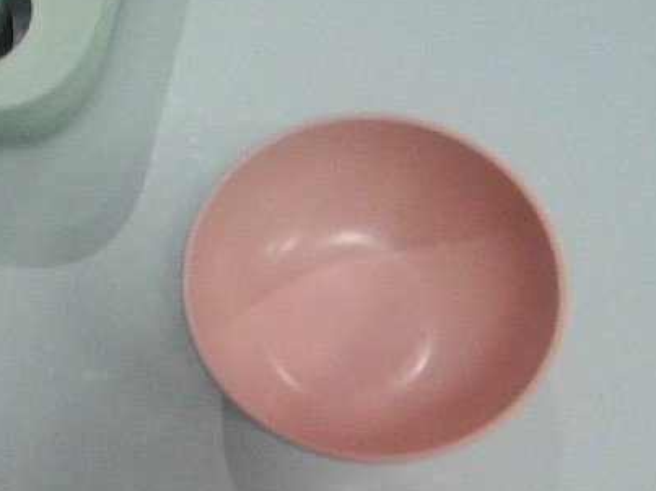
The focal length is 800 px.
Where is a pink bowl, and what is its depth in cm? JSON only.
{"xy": [371, 282], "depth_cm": 33.8}
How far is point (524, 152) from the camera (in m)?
0.37
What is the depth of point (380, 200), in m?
0.34
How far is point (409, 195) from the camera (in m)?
0.34
